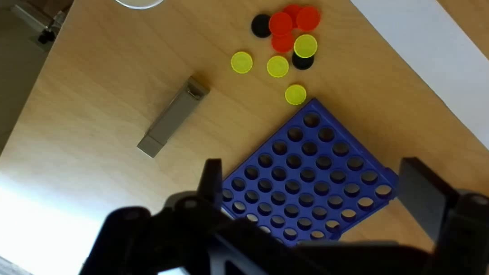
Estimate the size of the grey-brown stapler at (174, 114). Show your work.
Real span ≈ 13.8 cm
Edge pixels: (144, 152), (200, 83)
Span in the image = √((200 - 144)² + (152 - 83)²) = 89 px
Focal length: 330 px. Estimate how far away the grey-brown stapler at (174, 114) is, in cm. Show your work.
Depth = focal length · real span / span in the image = 330 · 13.8 / 89 = 51.2 cm
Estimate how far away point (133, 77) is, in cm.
53.3
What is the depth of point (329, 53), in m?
0.468
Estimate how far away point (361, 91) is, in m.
0.484
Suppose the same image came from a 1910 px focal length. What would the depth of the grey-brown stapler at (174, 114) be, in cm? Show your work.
Depth = focal length · real span / span in the image = 1910 · 13.8 / 89 = 296.2 cm
